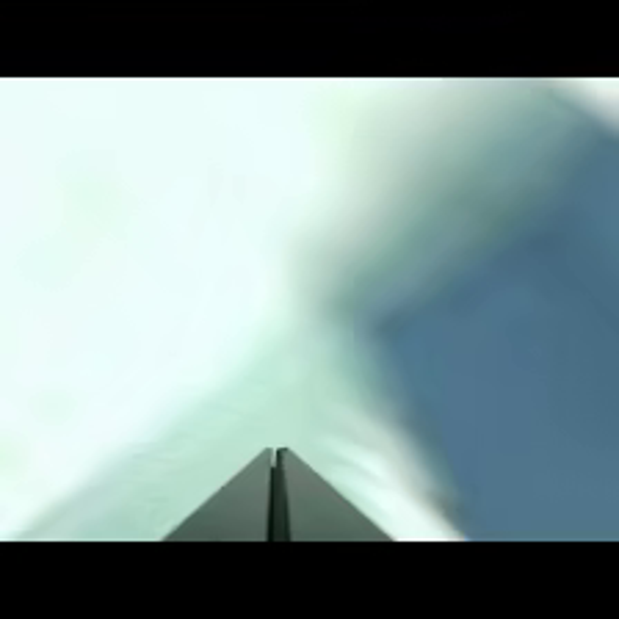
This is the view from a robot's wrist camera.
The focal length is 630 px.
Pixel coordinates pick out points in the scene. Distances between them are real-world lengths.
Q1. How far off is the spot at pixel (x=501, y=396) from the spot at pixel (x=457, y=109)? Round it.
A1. 0.17 m

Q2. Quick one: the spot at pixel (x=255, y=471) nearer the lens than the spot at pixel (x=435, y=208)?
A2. yes

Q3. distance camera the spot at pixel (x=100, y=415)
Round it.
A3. 0.51 m

